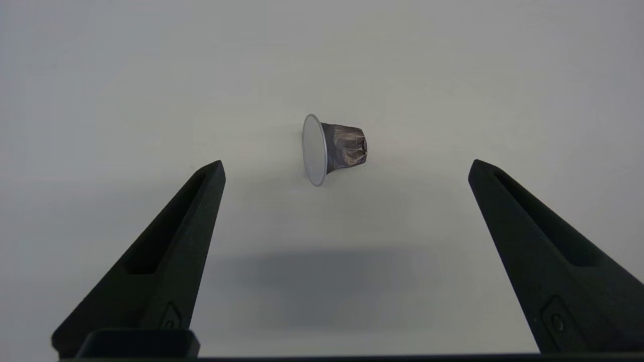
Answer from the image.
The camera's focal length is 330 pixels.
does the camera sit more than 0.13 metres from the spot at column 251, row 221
Yep.
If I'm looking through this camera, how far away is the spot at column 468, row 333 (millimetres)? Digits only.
190
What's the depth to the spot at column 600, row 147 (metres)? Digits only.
0.190
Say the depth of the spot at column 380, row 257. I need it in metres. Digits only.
0.189
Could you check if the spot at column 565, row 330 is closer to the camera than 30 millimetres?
Nope.
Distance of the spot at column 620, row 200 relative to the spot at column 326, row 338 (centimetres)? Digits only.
19.1
